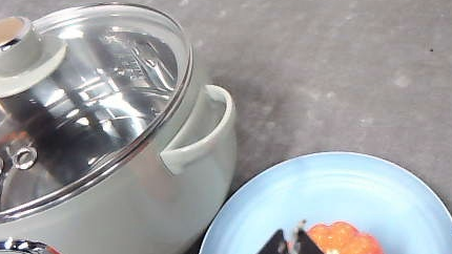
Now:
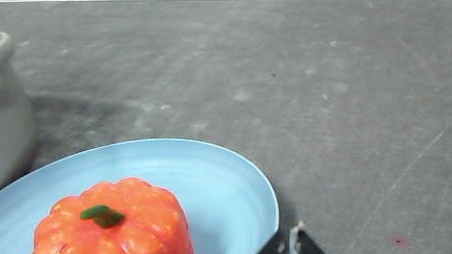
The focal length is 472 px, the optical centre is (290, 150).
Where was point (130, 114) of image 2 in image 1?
[301, 103]
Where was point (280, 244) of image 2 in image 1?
on the gripper
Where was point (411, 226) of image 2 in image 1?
out of view
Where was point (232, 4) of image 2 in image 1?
out of view
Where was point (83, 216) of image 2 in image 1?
out of view
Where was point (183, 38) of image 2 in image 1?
out of view
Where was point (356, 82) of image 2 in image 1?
out of view
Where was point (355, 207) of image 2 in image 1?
out of view
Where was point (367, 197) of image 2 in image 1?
out of view
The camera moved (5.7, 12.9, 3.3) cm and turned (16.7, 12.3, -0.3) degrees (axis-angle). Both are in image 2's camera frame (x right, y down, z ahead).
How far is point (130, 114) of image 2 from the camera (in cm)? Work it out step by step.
In image 1: (301, 103)
Lens distortion: small
Corrected for the turn = (301, 103) rotated by (-16.7, -12.3, 0.3) degrees = (197, 243)
Parallax in y = 243 - 114 = 129 px
Pixels from centre = 243 - 150 = 93 px
Depth = (focal length * move down - pixels from centre * move ahead) / parallax = (472 * 12.9 - 93 * 3.3) / 129 = (6088.8 - 306.9) / 129 = 5781.9 / 129 = 44.8 cm
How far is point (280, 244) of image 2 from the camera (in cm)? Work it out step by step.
In image 1: it moves with the camera, so can't triangulate
Depth ~ 11.7 cm
